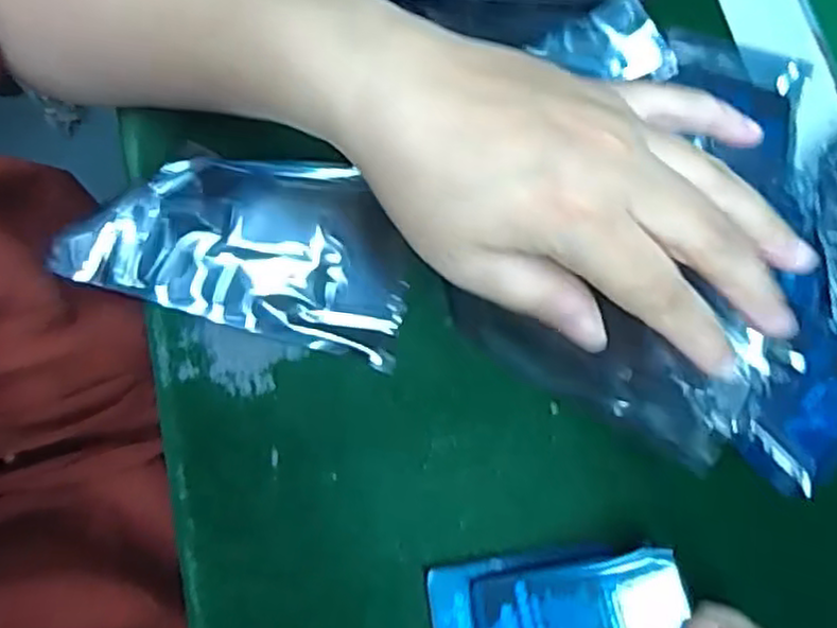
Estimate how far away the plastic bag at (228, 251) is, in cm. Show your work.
Edges: (54, 244), (397, 336)
Real size ≈ 15.2 cm
Size in pixels = √((397 - 54)² + (336 - 244)²) = 355 px
Focal length ≈ 730 px
Depth = focal length · real size / size in pixels = 730 · 15.2 / 355 = 31.3 cm
